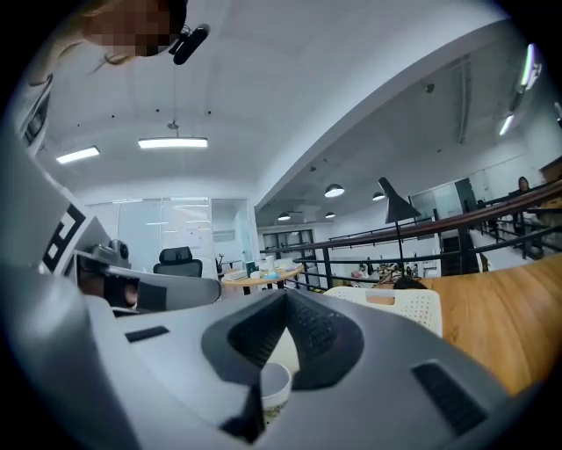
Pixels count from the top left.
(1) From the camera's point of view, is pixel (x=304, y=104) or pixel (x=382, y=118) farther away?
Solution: pixel (x=382, y=118)
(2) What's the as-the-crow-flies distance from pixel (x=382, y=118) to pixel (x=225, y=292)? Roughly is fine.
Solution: around 18 ft
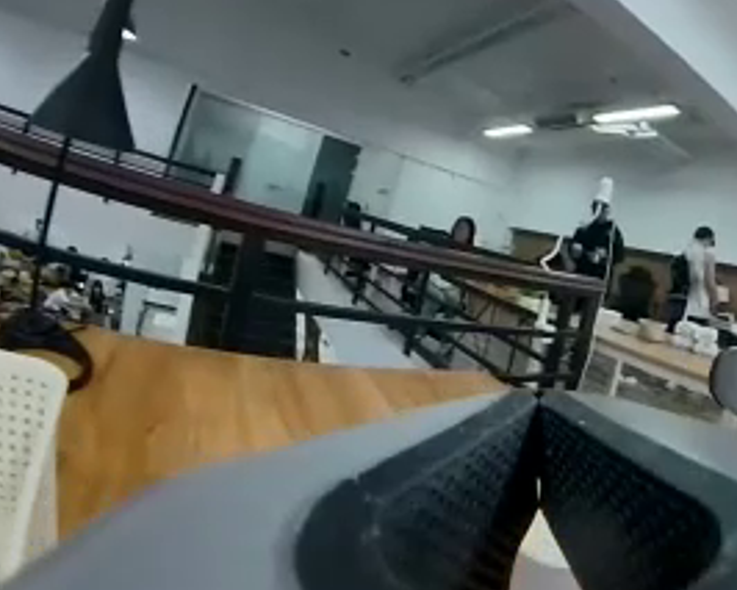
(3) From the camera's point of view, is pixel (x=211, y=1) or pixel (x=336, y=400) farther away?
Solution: pixel (x=211, y=1)
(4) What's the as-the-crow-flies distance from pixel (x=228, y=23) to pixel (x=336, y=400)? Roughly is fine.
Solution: around 20 ft
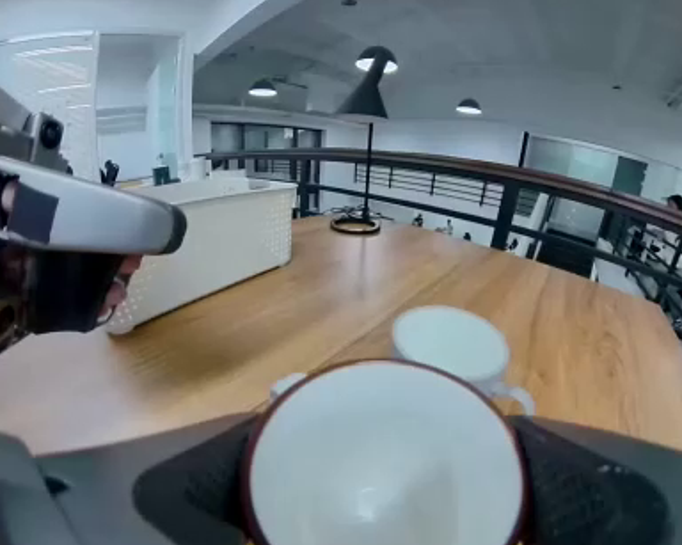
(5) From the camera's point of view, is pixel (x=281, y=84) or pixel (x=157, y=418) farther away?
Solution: pixel (x=281, y=84)
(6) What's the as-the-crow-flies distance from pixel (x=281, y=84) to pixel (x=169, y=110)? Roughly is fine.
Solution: around 10 ft
